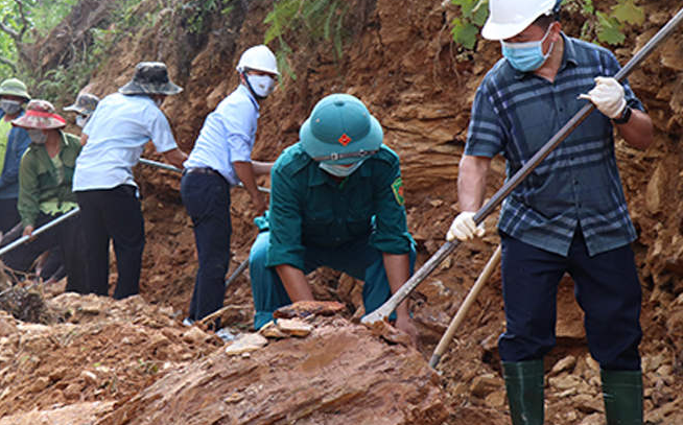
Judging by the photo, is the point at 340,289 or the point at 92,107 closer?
the point at 340,289

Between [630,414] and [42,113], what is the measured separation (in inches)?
252

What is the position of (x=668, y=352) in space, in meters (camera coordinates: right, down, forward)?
(1.88, 0.80, 4.95)

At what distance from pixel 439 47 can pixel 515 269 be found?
3180mm

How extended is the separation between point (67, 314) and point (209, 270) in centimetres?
132

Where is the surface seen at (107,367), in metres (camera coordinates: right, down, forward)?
(-1.26, 0.83, 4.47)

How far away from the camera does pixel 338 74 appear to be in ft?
23.9

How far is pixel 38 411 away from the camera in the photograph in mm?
4008

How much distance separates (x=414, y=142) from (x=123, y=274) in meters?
2.63

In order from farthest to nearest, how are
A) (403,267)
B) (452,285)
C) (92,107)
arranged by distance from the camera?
(92,107), (452,285), (403,267)

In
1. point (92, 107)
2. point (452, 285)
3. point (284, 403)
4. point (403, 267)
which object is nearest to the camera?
point (284, 403)

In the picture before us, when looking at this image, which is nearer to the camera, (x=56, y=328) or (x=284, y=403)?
(x=284, y=403)

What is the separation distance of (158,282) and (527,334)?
6.03 metres

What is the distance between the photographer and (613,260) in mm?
3379

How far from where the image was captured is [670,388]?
478 cm

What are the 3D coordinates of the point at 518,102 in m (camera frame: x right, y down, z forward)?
(0.73, -0.45, 3.49)

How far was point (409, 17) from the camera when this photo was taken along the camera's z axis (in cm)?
668

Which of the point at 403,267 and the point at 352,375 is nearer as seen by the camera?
the point at 352,375

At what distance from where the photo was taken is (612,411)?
3.40m

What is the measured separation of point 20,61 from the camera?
12.7 m

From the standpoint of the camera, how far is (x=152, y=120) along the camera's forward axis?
267 inches

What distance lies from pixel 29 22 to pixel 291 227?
10038mm

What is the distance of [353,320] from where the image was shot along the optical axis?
5.33 metres
